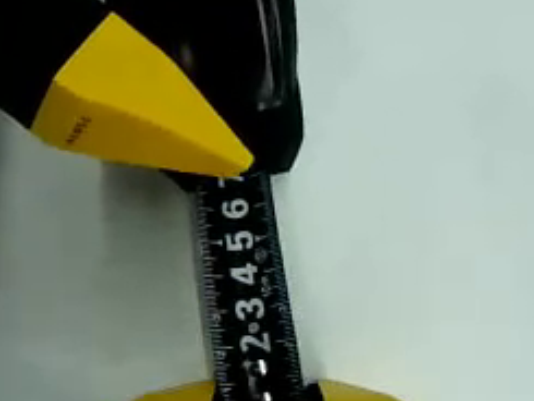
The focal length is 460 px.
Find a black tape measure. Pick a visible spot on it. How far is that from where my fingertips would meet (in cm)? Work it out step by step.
Where the fingertips would meet: pixel (287, 376), depth ≈ 12.5 cm
Black tape measure: pixel (249, 325), depth ≈ 11.7 cm
Ahead = object depth - fingertip depth = 11.7 - 12.5 = -0.8 cm
Right of the fingertips ≈ -1.0 cm
Down from the fingertips ≈ -2.0 cm
Total distance = √(ahead² + right² + down²) = √((-0.8)² + (-1.0)² + (-2.0)²) = 2.4 cm
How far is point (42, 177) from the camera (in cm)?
15.1
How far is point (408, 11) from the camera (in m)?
0.173
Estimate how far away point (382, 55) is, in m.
0.165
